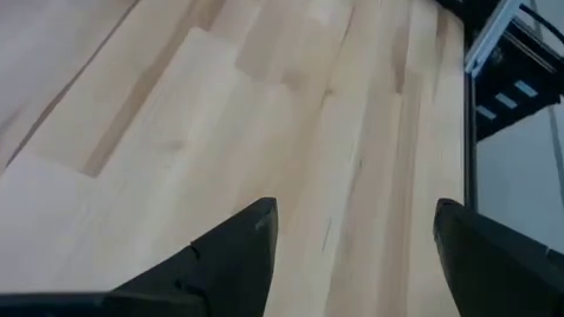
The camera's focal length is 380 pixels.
range offset the spot at pixel 65,178 behind the spot at pixel 97,305:
236mm.
range offset the spot at pixel 50,285 behind the spot at pixel 487,269:
168mm.
the spot at pixel 347,161 observed depth:
379mm.
the spot at pixel 487,269 to the spot at pixel 65,178 straight line:
272mm.
distance from camera to the spot at pixel 342,252:
333mm.
camera-to-spot at pixel 313,315 distance:
298mm.
